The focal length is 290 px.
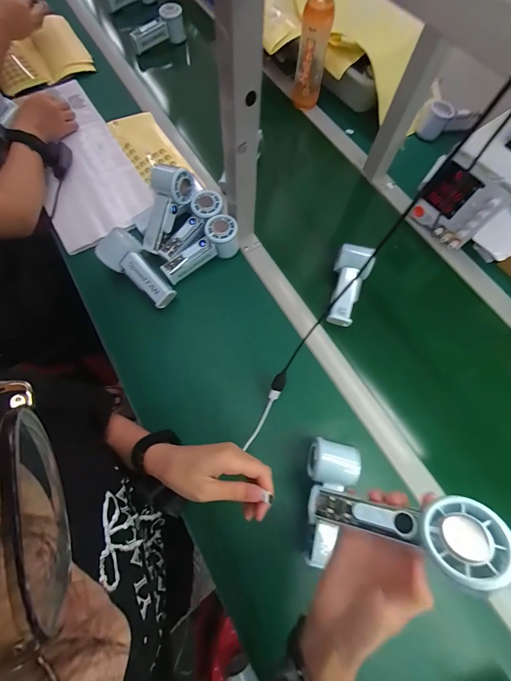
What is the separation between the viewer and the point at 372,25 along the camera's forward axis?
2.163ft

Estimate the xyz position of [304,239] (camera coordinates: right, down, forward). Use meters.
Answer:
(0.190, -0.390, 1.105)

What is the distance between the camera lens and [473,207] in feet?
1.627

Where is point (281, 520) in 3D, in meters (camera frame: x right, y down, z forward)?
(0.038, 0.262, 0.417)

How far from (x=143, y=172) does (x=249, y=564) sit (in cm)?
74.5

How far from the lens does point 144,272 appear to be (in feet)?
1.605

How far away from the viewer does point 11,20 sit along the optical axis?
0.741 metres

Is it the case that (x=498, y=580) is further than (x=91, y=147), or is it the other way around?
(x=91, y=147)

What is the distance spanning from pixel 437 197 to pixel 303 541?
0.631m

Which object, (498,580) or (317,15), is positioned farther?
(317,15)

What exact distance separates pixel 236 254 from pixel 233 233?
0.182 feet

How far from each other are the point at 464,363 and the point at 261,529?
69.5 cm

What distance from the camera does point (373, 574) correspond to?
25.4 cm

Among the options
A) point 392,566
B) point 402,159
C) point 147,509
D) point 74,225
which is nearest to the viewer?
point 392,566

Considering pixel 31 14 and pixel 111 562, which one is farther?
pixel 31 14

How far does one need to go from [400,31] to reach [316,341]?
2.397ft

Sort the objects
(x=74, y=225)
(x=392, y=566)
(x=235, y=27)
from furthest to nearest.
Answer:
(x=74, y=225) > (x=235, y=27) > (x=392, y=566)

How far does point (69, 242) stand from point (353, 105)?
754 mm

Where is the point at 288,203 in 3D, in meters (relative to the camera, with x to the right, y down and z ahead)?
(0.118, -0.497, 1.031)

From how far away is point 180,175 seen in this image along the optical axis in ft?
1.590

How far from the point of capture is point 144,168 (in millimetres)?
619

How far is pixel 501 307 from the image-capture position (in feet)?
1.842

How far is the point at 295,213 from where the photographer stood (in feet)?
3.454
